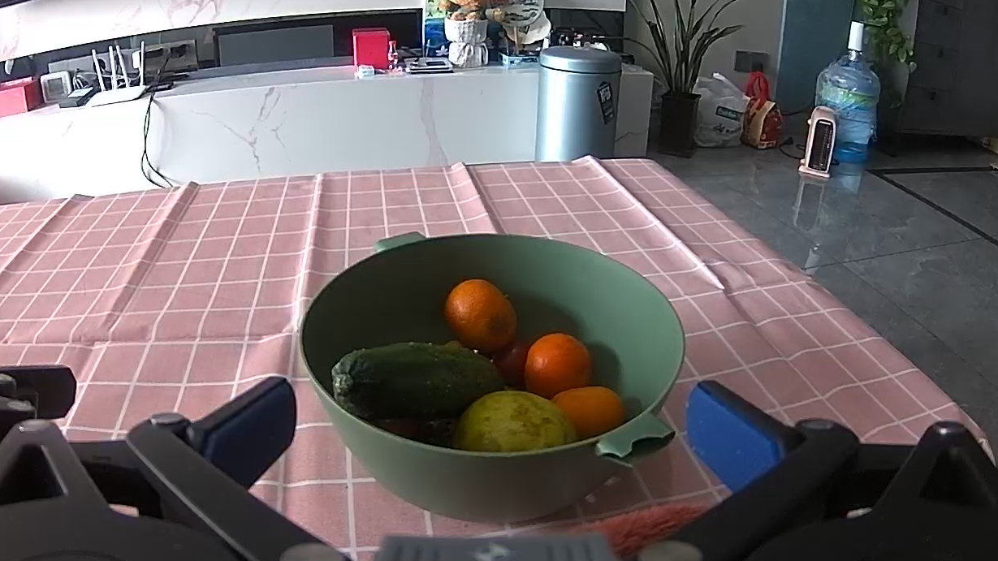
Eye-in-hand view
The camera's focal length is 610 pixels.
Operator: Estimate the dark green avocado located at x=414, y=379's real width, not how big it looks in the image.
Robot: 3.5 cm
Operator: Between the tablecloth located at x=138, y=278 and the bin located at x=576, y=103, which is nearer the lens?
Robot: the tablecloth
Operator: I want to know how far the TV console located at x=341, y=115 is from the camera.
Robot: 181.7 cm
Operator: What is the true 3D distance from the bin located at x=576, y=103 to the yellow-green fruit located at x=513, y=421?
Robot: 154.4 cm
